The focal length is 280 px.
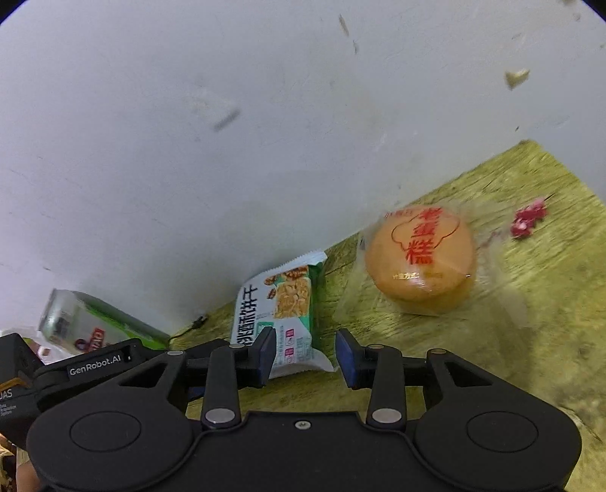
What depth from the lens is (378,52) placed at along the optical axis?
5.37 inches

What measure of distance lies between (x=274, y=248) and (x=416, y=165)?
140 mm

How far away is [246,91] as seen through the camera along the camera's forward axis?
148mm

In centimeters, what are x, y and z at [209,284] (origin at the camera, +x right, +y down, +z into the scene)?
(-9.6, 2.0, 27.1)

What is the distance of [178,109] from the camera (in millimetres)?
147

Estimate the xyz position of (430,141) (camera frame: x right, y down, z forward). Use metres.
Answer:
(0.097, -0.095, 0.188)

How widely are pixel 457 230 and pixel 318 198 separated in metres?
0.109

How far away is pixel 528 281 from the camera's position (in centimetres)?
14.2

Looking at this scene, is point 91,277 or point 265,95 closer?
point 265,95

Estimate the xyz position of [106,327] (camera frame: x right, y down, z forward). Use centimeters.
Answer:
(-21.6, 6.8, 24.7)

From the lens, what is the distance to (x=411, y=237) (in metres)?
0.159

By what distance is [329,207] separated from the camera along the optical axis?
225mm

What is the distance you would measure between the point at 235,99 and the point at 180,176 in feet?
0.227

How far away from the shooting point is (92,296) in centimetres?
25.4

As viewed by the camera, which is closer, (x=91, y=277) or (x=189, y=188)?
(x=189, y=188)

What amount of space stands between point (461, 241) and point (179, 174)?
0.626 feet

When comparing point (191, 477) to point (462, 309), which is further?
point (462, 309)

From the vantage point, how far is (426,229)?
0.516ft

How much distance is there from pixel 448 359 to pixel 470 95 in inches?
7.61

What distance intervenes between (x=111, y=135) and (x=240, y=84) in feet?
0.317

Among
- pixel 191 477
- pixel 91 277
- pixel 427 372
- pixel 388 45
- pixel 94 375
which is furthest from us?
pixel 91 277

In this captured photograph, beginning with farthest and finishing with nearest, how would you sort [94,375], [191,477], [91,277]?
[91,277]
[94,375]
[191,477]

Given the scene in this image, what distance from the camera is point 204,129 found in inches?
6.35
